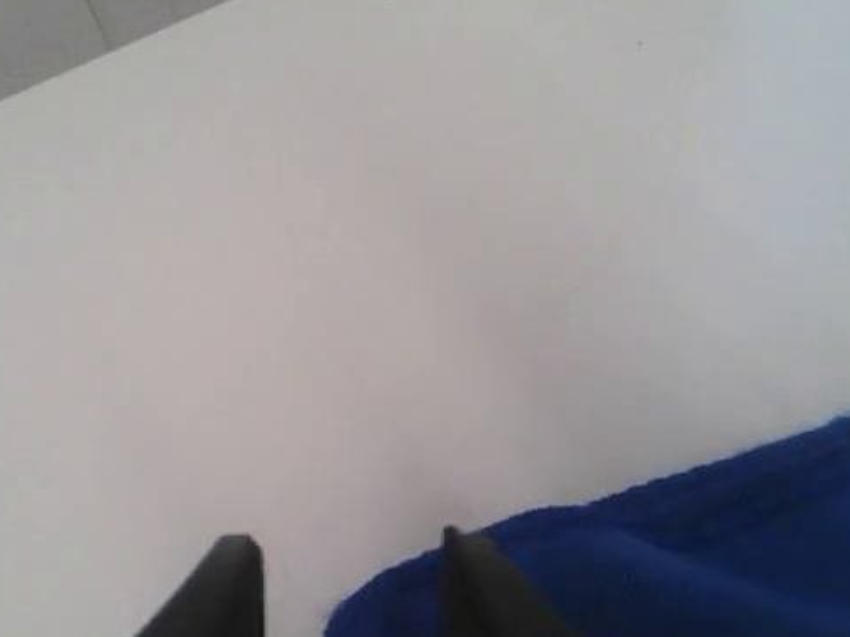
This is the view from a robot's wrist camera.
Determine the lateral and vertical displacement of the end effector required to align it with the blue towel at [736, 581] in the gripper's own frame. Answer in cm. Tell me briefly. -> Go 7.8 centimetres to the right and 2.9 centimetres down.
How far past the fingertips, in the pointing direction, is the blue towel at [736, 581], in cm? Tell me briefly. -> Roughly 4.7 centimetres.
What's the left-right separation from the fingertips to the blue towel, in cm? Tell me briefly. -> Approximately 7.8 centimetres to the right.
